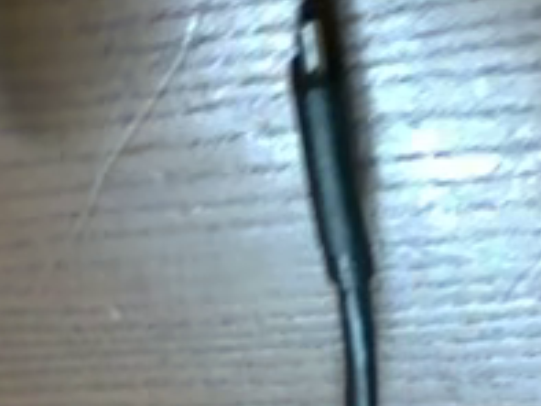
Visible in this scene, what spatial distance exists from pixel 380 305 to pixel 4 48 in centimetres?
6.3

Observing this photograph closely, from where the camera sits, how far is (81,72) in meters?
0.113

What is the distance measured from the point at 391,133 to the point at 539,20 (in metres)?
0.024

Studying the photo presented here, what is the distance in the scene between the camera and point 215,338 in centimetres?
14.1

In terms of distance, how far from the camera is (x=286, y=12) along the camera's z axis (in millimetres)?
104

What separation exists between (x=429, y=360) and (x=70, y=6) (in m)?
0.074

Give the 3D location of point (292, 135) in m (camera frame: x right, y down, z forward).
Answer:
(0.003, -0.009, 0.115)

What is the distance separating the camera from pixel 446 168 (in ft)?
0.378

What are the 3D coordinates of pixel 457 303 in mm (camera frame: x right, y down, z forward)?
(27, 14, 130)

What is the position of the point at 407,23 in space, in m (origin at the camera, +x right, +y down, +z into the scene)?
(0.016, -0.021, 0.103)

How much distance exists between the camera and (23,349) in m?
0.148

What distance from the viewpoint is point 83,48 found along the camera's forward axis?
0.364 ft

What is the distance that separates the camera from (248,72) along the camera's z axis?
11.0 cm

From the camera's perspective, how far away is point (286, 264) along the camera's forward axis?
0.424ft

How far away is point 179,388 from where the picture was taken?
0.489 feet

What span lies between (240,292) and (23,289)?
0.110 ft

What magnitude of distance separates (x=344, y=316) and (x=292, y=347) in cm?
1.1

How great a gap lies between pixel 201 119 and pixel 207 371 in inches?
1.89
